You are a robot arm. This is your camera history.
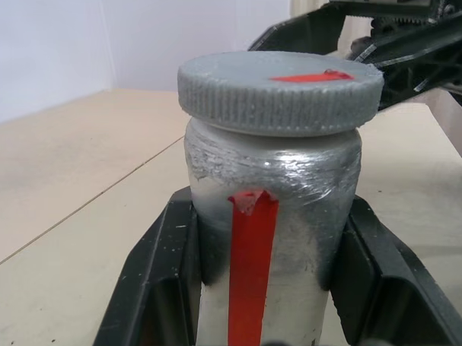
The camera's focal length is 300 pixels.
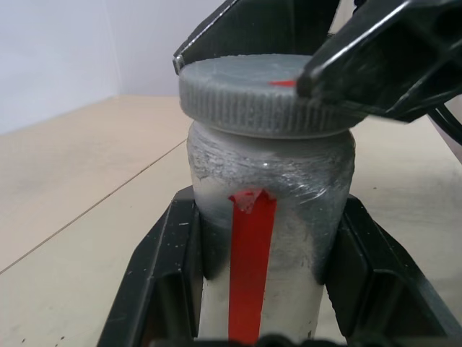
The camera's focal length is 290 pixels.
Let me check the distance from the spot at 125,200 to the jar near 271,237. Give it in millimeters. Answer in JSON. {"answer_mm": 270}
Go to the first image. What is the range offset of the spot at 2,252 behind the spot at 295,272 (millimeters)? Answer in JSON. {"answer_mm": 166}
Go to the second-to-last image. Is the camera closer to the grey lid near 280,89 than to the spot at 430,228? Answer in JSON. {"answer": true}
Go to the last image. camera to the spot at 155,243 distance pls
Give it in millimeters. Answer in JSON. {"answer_mm": 64}
